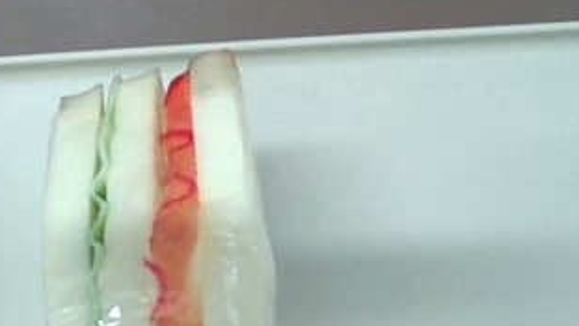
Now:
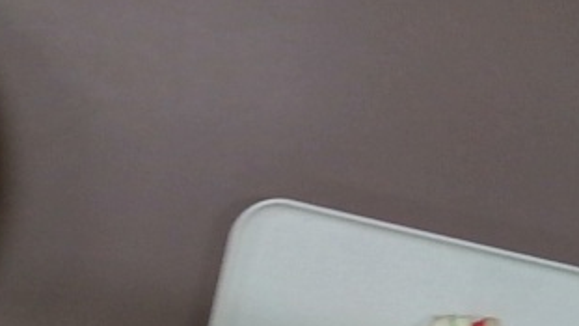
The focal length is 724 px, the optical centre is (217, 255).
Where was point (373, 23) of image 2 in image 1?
out of view
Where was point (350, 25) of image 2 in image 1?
out of view
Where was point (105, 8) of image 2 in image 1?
out of view
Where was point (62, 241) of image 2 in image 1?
out of view
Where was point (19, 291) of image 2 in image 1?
out of view
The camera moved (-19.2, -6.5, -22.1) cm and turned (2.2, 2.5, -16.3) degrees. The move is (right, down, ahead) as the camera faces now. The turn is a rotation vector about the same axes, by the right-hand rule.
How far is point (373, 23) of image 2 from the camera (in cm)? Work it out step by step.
Same point in image 1: out of view, so can't triangulate
Depth ~ 50.3 cm
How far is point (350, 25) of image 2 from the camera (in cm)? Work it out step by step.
Same point in image 1: out of view, so can't triangulate
Depth ~ 50.3 cm
